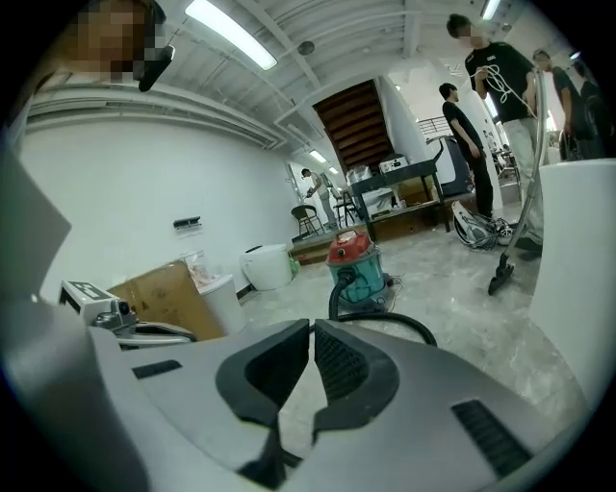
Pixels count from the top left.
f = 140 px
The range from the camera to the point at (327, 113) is 2.33 meters.
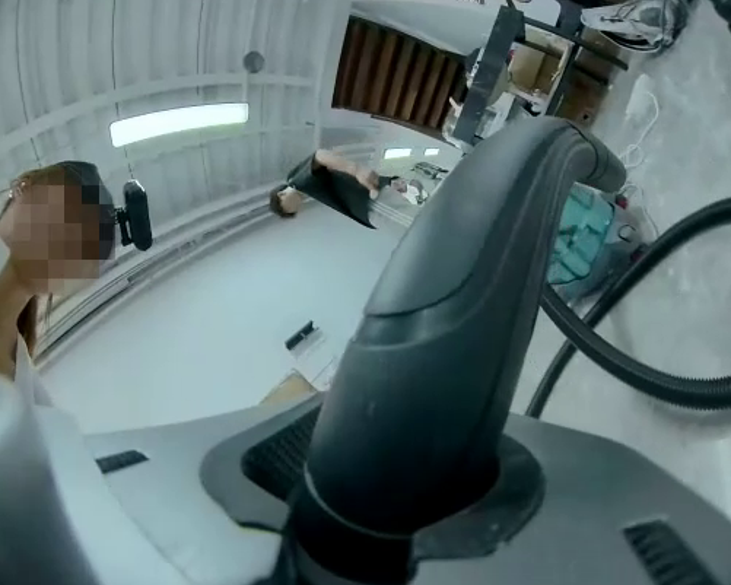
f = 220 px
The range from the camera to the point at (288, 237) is 2.54 meters.
